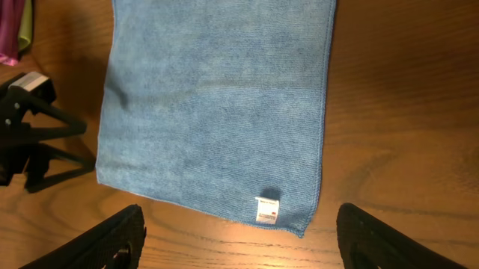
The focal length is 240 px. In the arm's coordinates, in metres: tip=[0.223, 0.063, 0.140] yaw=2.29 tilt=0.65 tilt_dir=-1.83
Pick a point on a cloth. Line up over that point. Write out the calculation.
Cloth: at (217, 104)
Going straight down, the gripper lands at: (299, 183)
Offset right in the picture: about -0.089 m
Offset up in the picture: about 0.083 m
Picture right, in the arm's axes = (cos(yaw), sin(yaw)) = (cos(2.29), sin(2.29)) = (-0.659, 0.752)
Picture up, in the arm's axes = (-sin(yaw), cos(yaw)) = (-0.752, -0.659)
Move = offset right * picture right + offset up * picture up = -0.089 * (-0.659, 0.752) + 0.083 * (-0.752, -0.659) = (-0.004, -0.122) m
Goal = tip + move = (0.223, 0.063) + (-0.004, -0.122) = (0.219, -0.059) m
Distance to move = sqrt((-0.004)^2 + (-0.122)^2) = 0.122 m
Already lined up (within 0.02 m)? 0.122 >= 0.02, so no
